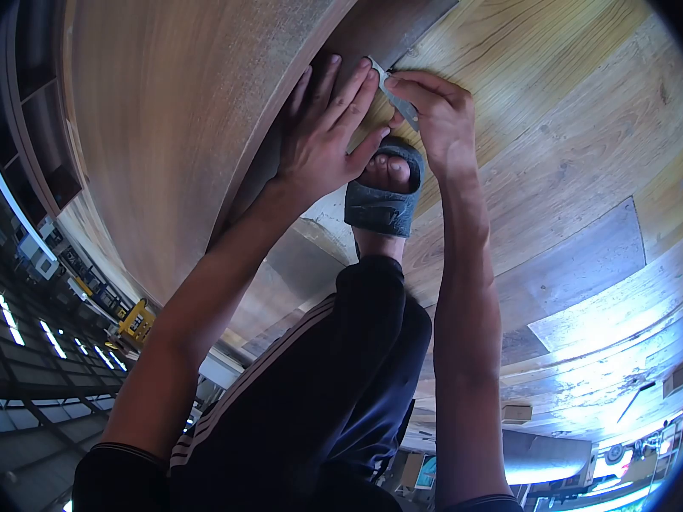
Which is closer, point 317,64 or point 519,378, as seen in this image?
point 317,64

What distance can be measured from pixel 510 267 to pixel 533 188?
0.566 feet

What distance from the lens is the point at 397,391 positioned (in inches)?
17.78

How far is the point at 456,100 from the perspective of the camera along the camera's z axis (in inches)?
8.48

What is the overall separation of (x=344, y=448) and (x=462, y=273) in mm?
366

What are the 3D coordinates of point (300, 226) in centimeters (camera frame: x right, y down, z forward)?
(-8.8, -6.3, 56.0)

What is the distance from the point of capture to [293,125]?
0.943ft

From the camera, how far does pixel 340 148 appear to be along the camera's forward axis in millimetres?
281

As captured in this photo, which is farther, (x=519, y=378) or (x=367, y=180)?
(x=519, y=378)

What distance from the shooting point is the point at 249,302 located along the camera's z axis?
1054 millimetres

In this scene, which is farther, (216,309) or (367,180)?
(367,180)

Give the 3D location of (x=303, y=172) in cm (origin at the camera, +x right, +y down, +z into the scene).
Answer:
(-4.6, -10.0, 30.4)

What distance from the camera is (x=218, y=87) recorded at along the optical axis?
13.1 centimetres

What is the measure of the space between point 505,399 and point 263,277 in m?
1.185

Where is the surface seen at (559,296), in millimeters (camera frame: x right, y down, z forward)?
(466, 87, 411)

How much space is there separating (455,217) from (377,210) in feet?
0.431

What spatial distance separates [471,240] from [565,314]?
0.450 meters

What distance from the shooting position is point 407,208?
36.6 cm

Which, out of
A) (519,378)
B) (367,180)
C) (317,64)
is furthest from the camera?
(519,378)

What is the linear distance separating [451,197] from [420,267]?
27.8cm

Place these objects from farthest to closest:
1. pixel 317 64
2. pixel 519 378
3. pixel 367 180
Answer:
pixel 519 378 → pixel 367 180 → pixel 317 64

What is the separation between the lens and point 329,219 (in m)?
0.521

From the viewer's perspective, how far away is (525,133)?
0.255m
